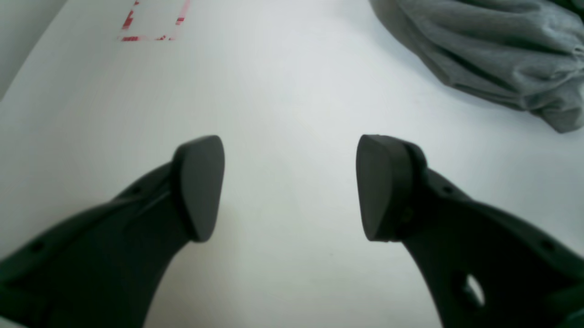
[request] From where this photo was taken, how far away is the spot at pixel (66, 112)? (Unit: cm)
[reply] 27.7
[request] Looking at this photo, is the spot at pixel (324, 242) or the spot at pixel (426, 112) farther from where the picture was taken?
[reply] spot at pixel (426, 112)
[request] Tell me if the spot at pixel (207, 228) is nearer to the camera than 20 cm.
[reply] Yes.
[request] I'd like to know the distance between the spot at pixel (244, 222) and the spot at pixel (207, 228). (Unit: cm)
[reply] 10.6
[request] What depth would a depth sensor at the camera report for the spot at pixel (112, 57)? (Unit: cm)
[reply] 31.2
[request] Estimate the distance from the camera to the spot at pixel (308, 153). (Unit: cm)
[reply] 22.0
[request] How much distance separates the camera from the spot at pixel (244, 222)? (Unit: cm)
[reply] 19.8
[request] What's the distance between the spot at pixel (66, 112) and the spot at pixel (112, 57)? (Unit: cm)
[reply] 8.9
